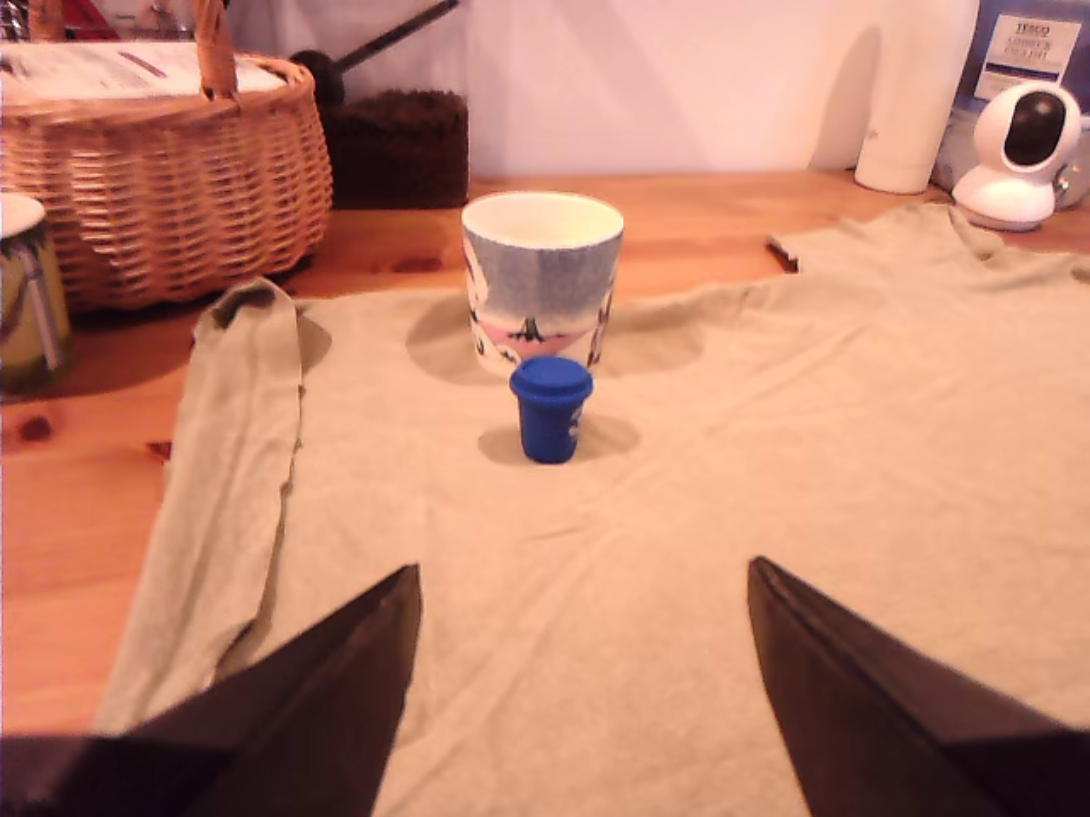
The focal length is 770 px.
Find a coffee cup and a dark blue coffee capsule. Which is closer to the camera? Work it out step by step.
Coffee cup: at (544, 283), depth ≈ 36.5 cm
Dark blue coffee capsule: at (549, 409), depth ≈ 32.0 cm
Compare the depths: 32.0 < 36.5
Closer: dark blue coffee capsule
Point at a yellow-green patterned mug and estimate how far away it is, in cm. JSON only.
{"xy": [26, 298], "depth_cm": 35.1}
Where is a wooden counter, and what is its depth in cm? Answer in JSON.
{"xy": [68, 494], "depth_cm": 31.1}
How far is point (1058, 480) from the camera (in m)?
0.351
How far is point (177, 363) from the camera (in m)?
0.403
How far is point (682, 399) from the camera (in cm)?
39.4
